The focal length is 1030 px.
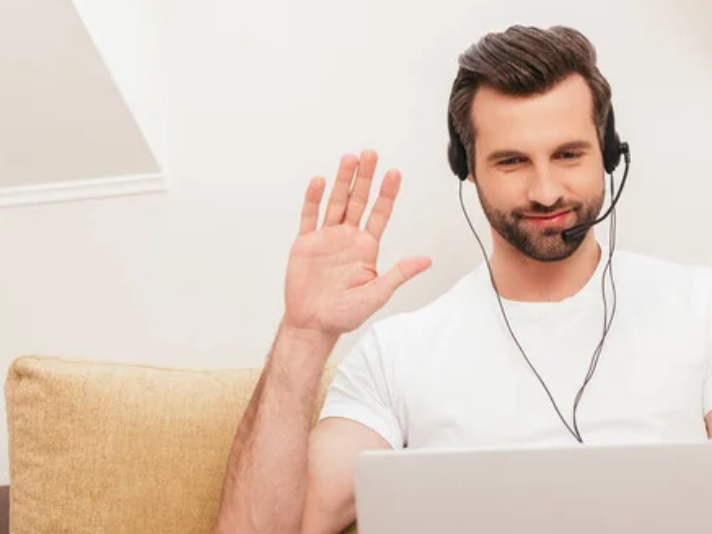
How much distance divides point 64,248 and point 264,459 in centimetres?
95

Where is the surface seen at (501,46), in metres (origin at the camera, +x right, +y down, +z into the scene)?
(0.21, -0.31, 1.46)

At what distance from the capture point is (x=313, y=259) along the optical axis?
51.2 inches

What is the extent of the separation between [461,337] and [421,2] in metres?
0.79

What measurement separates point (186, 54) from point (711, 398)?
1.23 metres

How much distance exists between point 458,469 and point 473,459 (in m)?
0.02

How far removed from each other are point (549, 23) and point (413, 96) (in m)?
0.29

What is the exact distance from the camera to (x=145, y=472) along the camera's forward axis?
1381 mm

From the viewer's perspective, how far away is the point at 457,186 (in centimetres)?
194

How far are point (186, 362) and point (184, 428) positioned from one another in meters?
0.62

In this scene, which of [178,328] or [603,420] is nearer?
[603,420]

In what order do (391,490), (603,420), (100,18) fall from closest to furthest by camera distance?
1. (391,490)
2. (603,420)
3. (100,18)

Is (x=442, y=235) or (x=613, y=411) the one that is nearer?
(x=613, y=411)

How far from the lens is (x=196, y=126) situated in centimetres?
205

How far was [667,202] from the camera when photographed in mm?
1875

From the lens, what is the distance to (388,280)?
4.16 ft

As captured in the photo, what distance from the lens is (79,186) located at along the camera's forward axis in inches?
81.5

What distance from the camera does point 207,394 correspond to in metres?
1.47

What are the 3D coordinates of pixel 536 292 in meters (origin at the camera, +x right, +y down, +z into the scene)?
(0.26, 0.04, 1.50)

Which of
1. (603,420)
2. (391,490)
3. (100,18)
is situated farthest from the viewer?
(100,18)

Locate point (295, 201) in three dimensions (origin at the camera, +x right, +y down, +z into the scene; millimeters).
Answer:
(-117, -128, 2003)

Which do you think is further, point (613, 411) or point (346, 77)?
point (346, 77)

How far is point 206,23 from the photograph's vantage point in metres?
2.06
